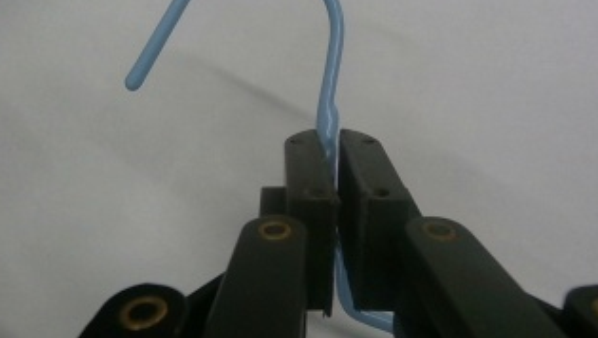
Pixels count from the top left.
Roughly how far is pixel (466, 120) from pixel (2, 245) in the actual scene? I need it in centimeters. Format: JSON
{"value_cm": 18}
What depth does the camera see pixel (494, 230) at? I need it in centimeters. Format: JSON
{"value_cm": 15}
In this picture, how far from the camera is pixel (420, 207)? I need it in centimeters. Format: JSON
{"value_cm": 15}
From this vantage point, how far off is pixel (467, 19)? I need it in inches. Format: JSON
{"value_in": 7}
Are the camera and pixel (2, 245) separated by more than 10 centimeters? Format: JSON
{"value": true}
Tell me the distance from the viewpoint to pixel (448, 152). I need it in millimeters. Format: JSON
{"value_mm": 159}
